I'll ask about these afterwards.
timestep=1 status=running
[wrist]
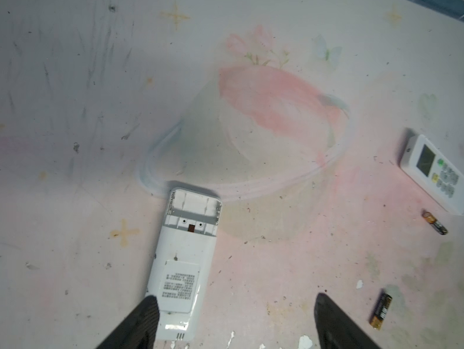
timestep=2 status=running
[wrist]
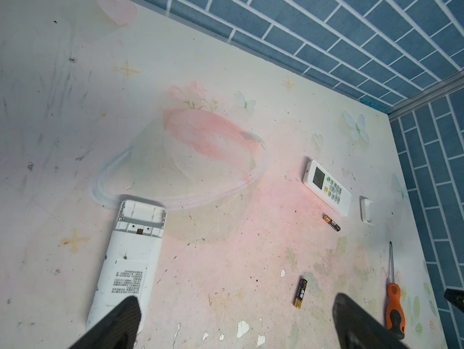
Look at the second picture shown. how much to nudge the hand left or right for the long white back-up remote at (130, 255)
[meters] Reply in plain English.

It comes to 0.112 metres to the left.

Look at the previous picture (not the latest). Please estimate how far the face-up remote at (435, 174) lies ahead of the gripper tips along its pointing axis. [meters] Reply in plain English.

0.198 metres along the approach axis.

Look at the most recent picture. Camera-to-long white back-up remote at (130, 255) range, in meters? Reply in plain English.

Close to 0.218 metres.

